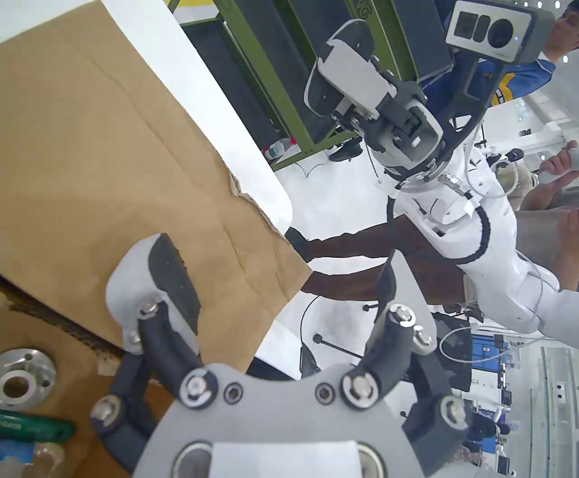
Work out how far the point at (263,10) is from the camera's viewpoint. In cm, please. 71.8
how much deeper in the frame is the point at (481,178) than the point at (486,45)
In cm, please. 10.4
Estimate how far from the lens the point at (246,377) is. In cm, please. 6.1
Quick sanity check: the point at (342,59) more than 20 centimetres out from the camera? no
